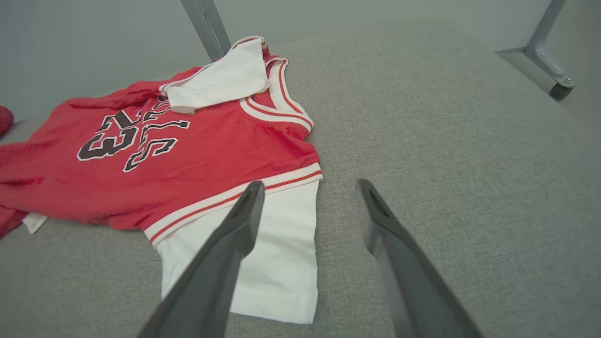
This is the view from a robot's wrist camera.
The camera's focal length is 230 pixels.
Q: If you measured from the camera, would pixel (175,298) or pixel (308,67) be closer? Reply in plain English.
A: Of pixel (308,67) and pixel (175,298), the one nearer the lens is pixel (175,298).
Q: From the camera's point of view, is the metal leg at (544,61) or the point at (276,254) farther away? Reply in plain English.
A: Of the point at (276,254) and the metal leg at (544,61), the one sitting further away is the metal leg.
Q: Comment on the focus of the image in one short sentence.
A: The jersey is fairly sharp, while the gripper fingers in the foreground are blurry.
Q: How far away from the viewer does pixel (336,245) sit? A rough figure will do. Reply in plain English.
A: Pixel (336,245) has a depth from the camera of 7 inches.
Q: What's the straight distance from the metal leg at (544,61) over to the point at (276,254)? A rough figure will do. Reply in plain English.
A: The actual distance between the metal leg at (544,61) and the point at (276,254) is close to 38 inches.
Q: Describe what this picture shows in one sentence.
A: A red sports jersey with white trim and black lettering lies on a grey carpet-like surface with white fabric beside it, in front of two dark gripper fingers.
